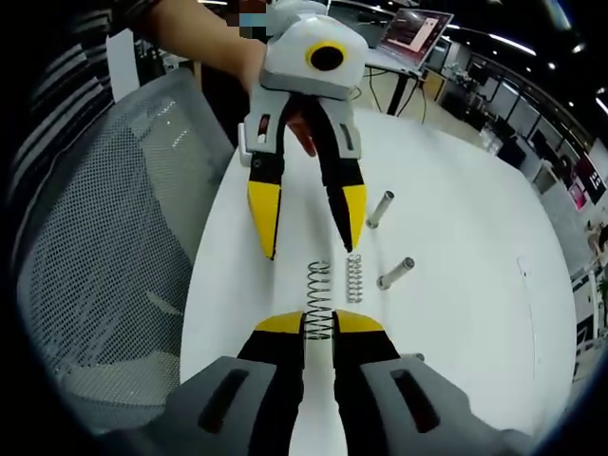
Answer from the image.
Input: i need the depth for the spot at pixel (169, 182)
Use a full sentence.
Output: From where the picture was taken, the spot at pixel (169, 182) is about 196mm away.
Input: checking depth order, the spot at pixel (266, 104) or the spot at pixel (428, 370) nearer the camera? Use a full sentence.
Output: Of the spot at pixel (266, 104) and the spot at pixel (428, 370), the lower depth value goes to the spot at pixel (428, 370).
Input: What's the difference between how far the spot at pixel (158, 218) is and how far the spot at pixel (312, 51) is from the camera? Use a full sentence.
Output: The front-to-back separation from the spot at pixel (312, 51) back to the spot at pixel (158, 218) is 86mm.
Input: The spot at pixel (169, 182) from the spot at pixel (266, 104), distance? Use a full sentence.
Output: The spot at pixel (169, 182) and the spot at pixel (266, 104) sit about 159mm from each other.
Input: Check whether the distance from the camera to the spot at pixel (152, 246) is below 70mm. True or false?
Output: False
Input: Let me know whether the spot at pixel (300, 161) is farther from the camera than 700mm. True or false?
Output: False
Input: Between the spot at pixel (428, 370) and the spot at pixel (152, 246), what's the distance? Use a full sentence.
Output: Going straight from the spot at pixel (428, 370) to the spot at pixel (152, 246) covers 247mm.
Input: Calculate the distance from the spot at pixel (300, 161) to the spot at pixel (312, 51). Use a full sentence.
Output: In the real scene, the spot at pixel (300, 161) and the spot at pixel (312, 51) are separated by 216mm, point to point.
